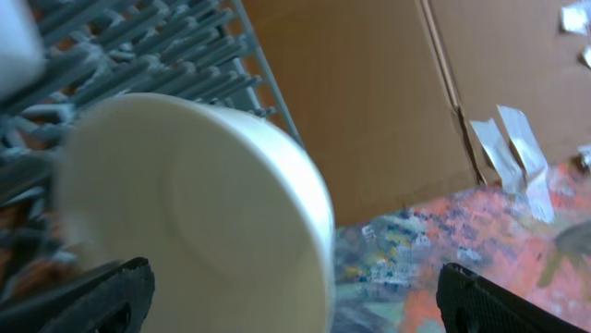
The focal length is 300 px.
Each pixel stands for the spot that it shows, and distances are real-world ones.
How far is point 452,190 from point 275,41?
24.29 inches

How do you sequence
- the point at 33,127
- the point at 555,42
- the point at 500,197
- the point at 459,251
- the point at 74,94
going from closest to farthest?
1. the point at 33,127
2. the point at 74,94
3. the point at 555,42
4. the point at 500,197
5. the point at 459,251

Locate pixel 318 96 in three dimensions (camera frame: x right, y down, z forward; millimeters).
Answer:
(58, -189, 803)

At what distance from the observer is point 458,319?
85 mm

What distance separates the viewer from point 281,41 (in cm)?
78.4

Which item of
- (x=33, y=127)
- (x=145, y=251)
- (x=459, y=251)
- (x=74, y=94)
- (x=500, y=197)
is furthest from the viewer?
(x=459, y=251)

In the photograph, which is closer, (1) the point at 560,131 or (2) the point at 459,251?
(1) the point at 560,131

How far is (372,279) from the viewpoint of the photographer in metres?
0.92

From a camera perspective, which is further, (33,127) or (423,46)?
(423,46)

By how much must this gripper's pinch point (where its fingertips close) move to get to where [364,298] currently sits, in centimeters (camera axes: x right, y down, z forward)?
(21.5, 37.8, 84.6)

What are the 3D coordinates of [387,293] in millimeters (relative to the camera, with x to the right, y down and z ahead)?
(282, 391, 926)

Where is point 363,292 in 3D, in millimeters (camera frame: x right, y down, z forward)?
(210, 393, 938)

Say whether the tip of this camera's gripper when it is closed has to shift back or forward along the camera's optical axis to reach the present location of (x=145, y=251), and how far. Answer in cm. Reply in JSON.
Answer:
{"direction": "forward", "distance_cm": 3.7}

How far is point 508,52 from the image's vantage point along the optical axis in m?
0.70

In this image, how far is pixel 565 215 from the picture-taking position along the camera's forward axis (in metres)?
0.79

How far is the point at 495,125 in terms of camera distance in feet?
2.44

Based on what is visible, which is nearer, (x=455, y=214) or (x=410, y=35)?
(x=410, y=35)

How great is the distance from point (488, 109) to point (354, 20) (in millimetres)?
399

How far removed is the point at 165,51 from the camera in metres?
0.36

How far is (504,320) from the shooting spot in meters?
0.07

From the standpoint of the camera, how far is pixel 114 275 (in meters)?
0.08

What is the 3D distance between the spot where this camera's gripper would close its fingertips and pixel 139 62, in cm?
19.0

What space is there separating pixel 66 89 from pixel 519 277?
3.572 feet

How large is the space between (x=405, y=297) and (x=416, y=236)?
20.8 centimetres

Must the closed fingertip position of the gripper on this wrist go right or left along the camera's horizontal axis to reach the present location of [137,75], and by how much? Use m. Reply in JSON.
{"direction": "left", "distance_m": 0.113}

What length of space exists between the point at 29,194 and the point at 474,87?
84.3 centimetres

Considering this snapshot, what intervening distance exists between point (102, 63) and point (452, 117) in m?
0.75
